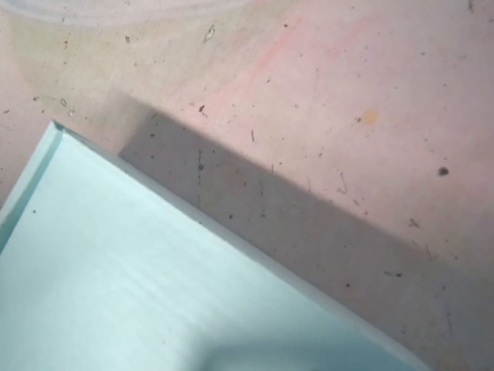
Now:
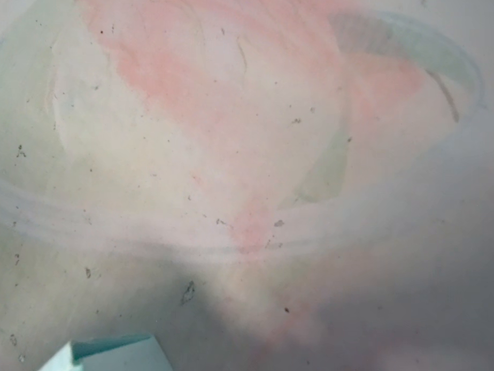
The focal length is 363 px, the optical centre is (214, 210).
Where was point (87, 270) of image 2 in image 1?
[127, 38]
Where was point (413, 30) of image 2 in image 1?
out of view
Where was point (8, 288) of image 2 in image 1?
[58, 67]
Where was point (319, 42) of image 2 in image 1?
out of view
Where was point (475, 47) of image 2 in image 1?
out of view
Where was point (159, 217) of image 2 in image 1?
out of view
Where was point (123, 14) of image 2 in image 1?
out of view
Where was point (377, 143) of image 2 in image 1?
out of view
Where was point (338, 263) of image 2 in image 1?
out of view
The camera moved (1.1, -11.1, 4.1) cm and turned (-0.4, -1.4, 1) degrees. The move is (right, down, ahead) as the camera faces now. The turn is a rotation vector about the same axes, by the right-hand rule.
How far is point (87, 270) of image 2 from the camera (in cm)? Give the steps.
In image 1: (127, 38)
Lens distortion: small, but non-square pixels can throw off triangulation
Depth: about 15.4 cm
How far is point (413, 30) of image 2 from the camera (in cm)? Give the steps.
In image 1: out of view, so can't triangulate
Depth: about 12.2 cm
